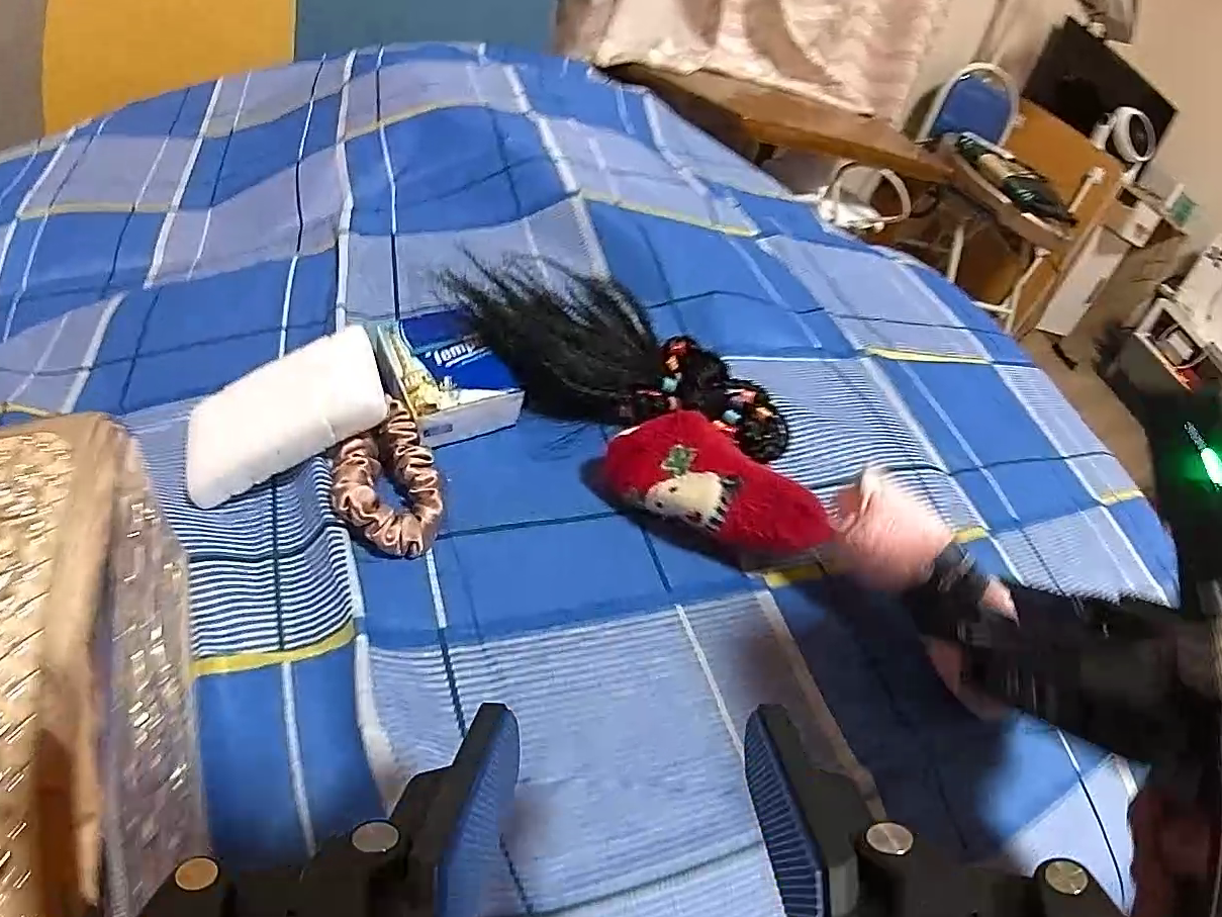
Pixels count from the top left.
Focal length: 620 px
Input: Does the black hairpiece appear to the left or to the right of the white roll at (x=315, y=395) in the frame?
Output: Right
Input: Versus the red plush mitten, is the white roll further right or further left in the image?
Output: Left
